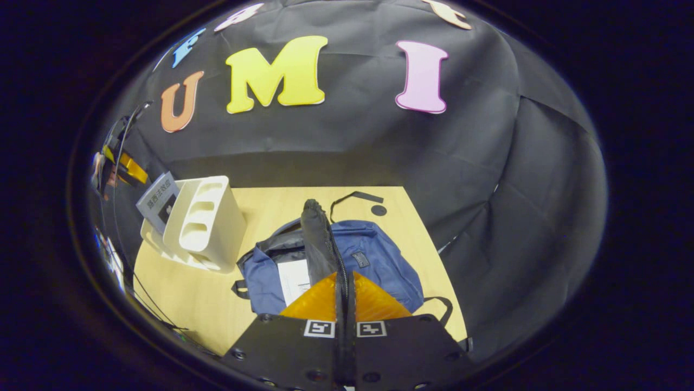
1. In three-dimensional space, how far apart are the point at (231,166) and the point at (394,260) (m)? Round it.
0.71 m.
2. Is the point at (441,271) or is the point at (372,183) the farther one from the camera?
The point at (372,183).
3. How far from the point at (317,160) is the point at (254,183) (m)? Round it.
0.31 m.
